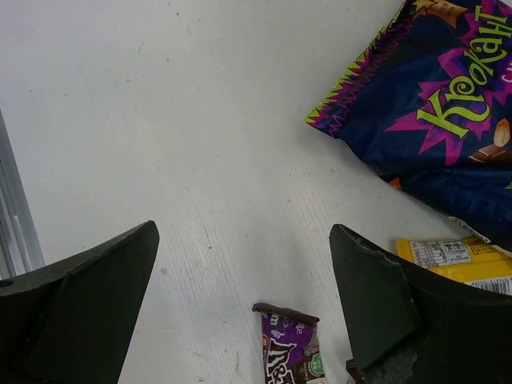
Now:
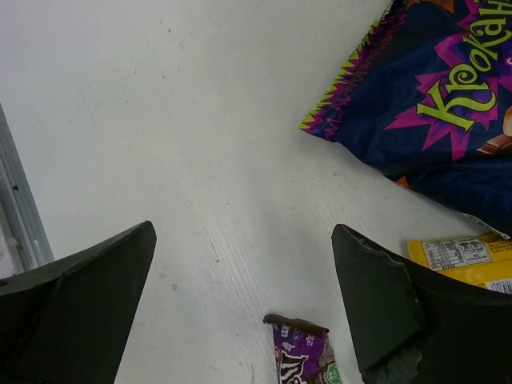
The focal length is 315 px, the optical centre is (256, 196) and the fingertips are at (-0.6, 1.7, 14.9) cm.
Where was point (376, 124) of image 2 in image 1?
[378, 125]
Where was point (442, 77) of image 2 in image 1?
[443, 86]
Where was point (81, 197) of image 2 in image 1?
[71, 174]
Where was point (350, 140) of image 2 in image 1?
[352, 138]
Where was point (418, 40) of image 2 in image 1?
[422, 49]
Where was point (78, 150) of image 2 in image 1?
[72, 125]
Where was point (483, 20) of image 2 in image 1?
[482, 38]
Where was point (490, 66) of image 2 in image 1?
[486, 81]
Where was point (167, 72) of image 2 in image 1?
[172, 55]
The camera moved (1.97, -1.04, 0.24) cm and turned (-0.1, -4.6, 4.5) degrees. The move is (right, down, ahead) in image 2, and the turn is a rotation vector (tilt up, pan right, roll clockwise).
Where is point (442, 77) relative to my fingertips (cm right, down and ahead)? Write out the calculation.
In image 1: (443, 86)
Lens distortion: small
Without the rotation = (443, 86) rotated by (0.1, 4.6, -4.5) degrees = (469, 63)
Shift in x = 469 - 442 = 27 px
Pixels from centre = 469 - 256 = 213 px
Depth = (focal length × move right - pixels from centre × move ahead) / shift = (315 × 1.97 - 213 × 0.24) / 27 = (620.55 - 51.12) / 27 = 569.43 / 27 = 21.1 cm
Right of the camera ≈ 12.7 cm
Down from the camera ≈ -8.1 cm
From the fingertips = (right, down, depth) - fingertips = (12.7, -8.1, 21.1) - (-0.6, 1.7, 14.9) = (13.3, -9.8, 6.2) cm
Would closing now pinch that exact spot? no
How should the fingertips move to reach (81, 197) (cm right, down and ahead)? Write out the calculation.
In image 1: (71, 174)
Lens distortion: small
Without the rotation = (71, 174) rotated by (0.1, 4.6, -4.5) degrees = (102, 187)
Shift in x = 102 - 81 = 21 px
Pixels from centre = 102 - 256 = -154 px
Depth = (focal length × move right - pixels from centre × move ahead) / shift = (315 × 1.97 - (-154) × 0.24) / 21 = (620.55 - (-36.96)) / 21 = 657.51 / 21 = 31.3 cm
Right of the camera ≈ -17.6 cm
Down from the camera ≈ 0.0 cm
From the fingertips = (right, down, depth) - fingertips = (-17.6, 0.0, 31.3) - (-0.6, 1.7, 14.9) = (-17.0, -1.7, 16.4) cm
Would closing now pinch that exact spot? no
